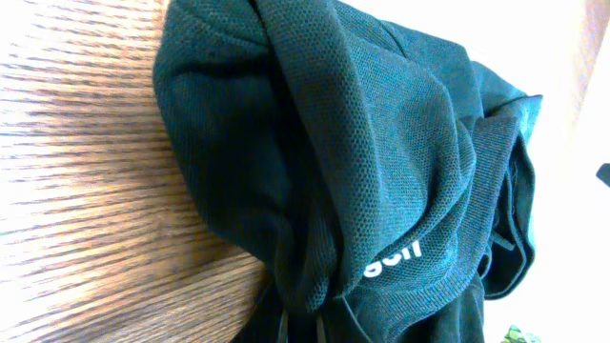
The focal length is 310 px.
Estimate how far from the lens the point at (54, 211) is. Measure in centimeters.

7.4 centimetres.

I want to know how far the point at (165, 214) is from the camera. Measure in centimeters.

9.3 centimetres.

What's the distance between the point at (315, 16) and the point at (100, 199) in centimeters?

7.2 centimetres.

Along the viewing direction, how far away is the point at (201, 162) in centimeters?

8.6 centimetres.

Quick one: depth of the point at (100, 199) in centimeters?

8.0 centimetres.

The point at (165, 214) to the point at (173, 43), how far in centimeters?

4.9 centimetres.

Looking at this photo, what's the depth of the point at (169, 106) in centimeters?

8.2 centimetres.

